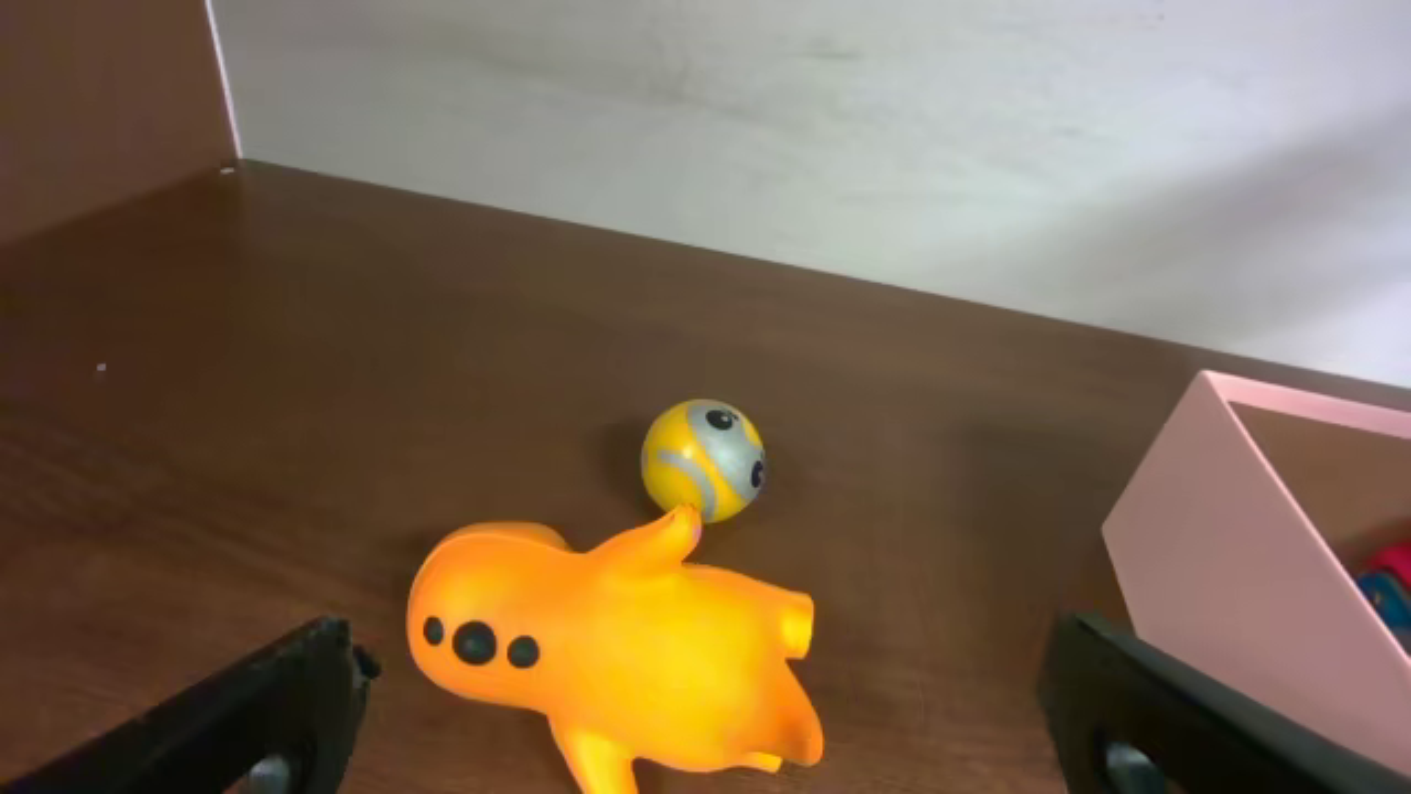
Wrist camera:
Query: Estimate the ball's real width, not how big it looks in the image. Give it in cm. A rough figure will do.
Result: About 5 cm
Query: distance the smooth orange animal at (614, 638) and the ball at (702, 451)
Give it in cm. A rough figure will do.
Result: About 11 cm
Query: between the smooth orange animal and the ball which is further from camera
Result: The ball
